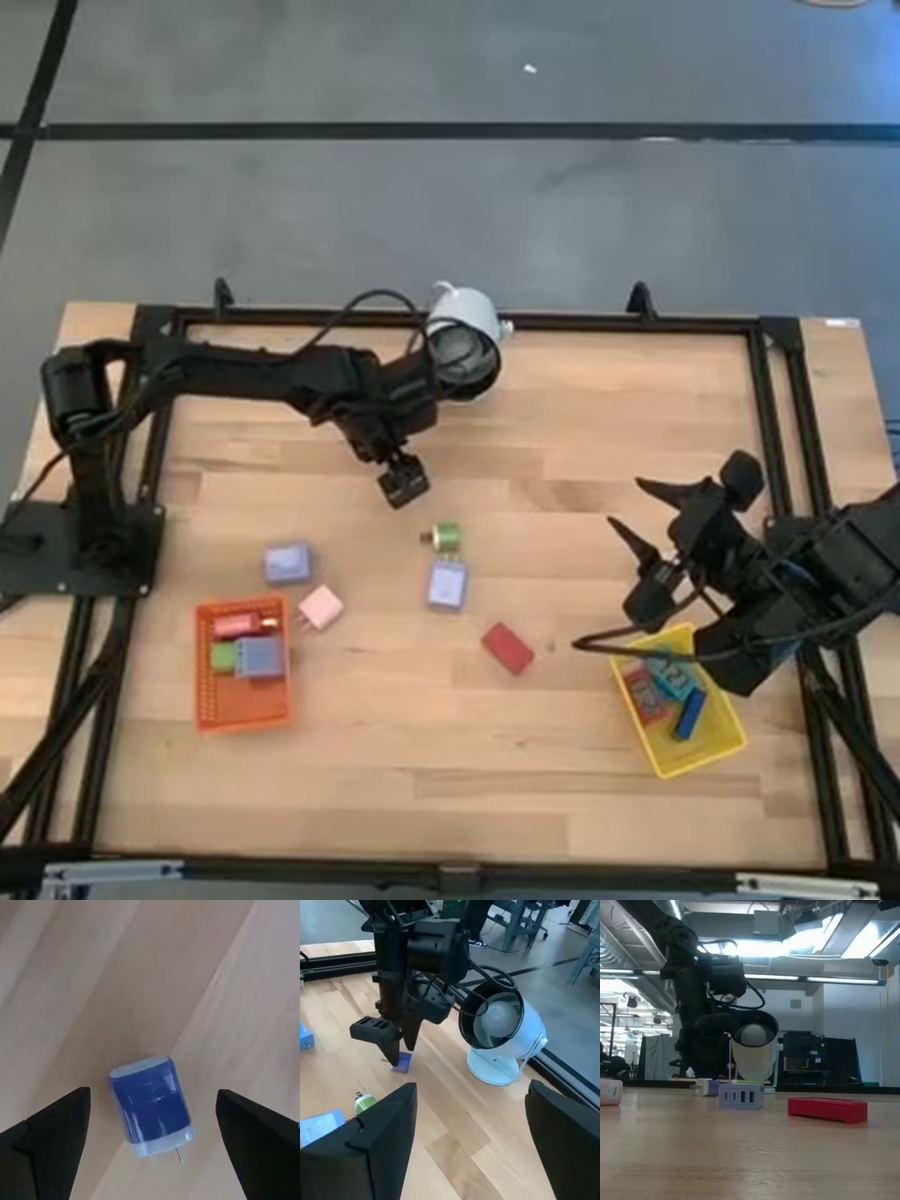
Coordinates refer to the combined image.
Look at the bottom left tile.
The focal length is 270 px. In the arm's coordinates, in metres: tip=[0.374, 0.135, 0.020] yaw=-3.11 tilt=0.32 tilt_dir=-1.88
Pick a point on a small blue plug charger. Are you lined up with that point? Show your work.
Small blue plug charger: pixel (151, 1105)
Spot straight below the gripper: (152, 1099)
Error right in the image ≈ -0.001 m
Error up in the image ≈ -0.002 m
Image right, in the arm's axes = (cos(yaw), sin(yaw)) = (cos(-3.11), sin(-3.11)) = (-1.000, -0.032)
Image up, in the arm's axes = (-sin(yaw), cos(yaw)) = (0.032, -1.000)
Move = error right * image right + error up * image up = -0.001 * (-1.000, -0.032) + (-0.002) * (0.032, -1.000) = (0.001, 0.002) m
New position = tip + move = (0.374, 0.135) + (0.001, 0.002) = (0.375, 0.137) m
Length of the move = sqrt(0.001^2 + 0.002^2) = 0.002 m
Lined up (within 0.02 m)? 0.002 < 0.02, so yes
